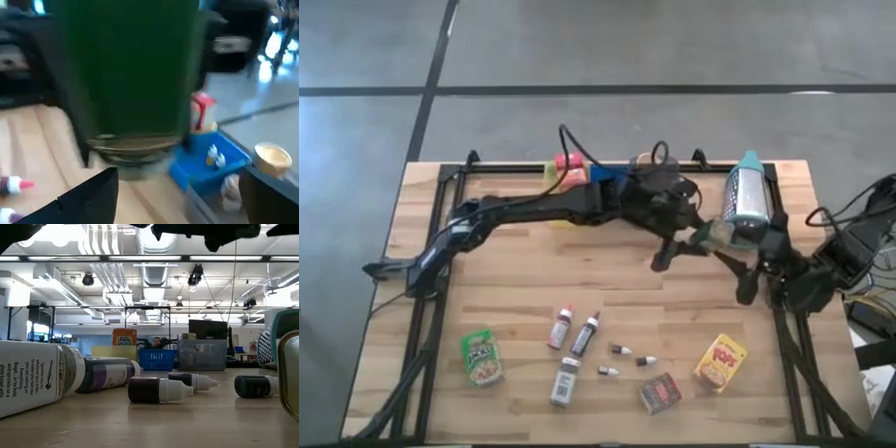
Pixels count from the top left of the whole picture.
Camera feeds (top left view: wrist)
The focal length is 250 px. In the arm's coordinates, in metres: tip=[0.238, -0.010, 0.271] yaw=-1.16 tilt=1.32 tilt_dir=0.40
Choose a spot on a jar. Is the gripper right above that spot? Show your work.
Jar: at (132, 77)
Where the gripper would land: (186, 180)
Error right in the picture ~ -0.022 m
Error up in the picture ~ 0.001 m
Picture right, in the arm's axes = (cos(yaw), sin(yaw)) = (cos(-1.16), sin(-1.16)) = (0.399, -0.917)
Picture up, in the arm's axes = (-sin(yaw), cos(yaw)) = (0.917, 0.399)
Move = error right * picture right + error up * picture up = -0.022 * (0.399, -0.917) + 0.001 * (0.917, 0.399) = (-0.008, 0.021) m
Target = tip + move = (0.238, -0.010) + (-0.008, 0.021) = (0.230, 0.011) m
Length of the move = sqrt((-0.008)**2 + 0.021**2) = 0.022 m
Lined up (within 0.02 m)? 0.022 >= 0.02, so no
